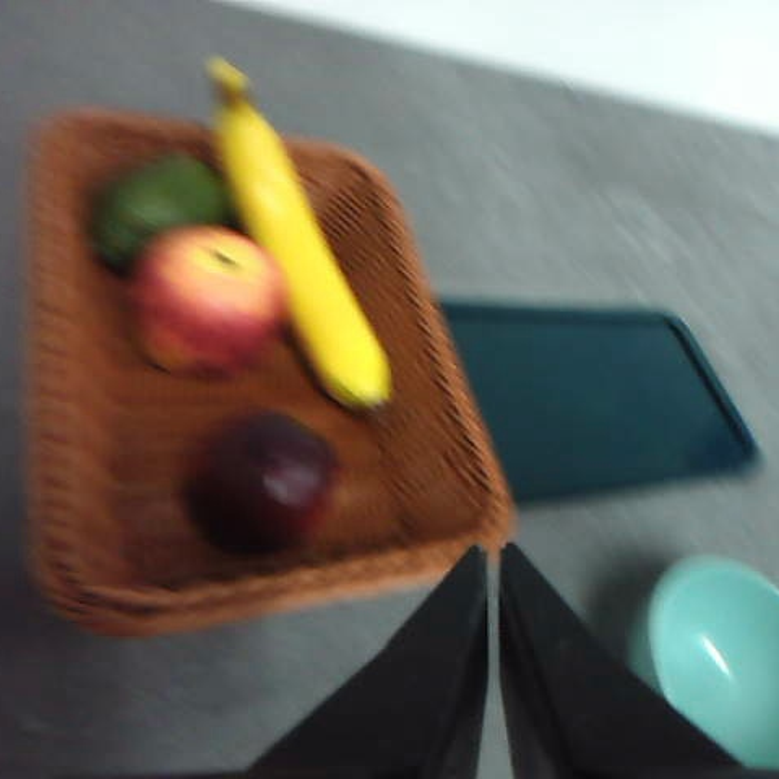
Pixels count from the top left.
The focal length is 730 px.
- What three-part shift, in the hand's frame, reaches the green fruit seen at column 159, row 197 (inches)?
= left by 6.8 / up by 1.2 / forward by 11.2
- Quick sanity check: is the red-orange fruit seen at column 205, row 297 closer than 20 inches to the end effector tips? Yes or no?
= Yes
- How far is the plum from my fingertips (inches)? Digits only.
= 8.1
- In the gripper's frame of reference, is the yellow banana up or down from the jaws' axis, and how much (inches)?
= up by 0.2
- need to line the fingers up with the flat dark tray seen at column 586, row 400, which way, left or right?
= right
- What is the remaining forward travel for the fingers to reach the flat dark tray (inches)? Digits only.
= 15.0
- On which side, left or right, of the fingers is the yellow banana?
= left
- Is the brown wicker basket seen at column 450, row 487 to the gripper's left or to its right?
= left
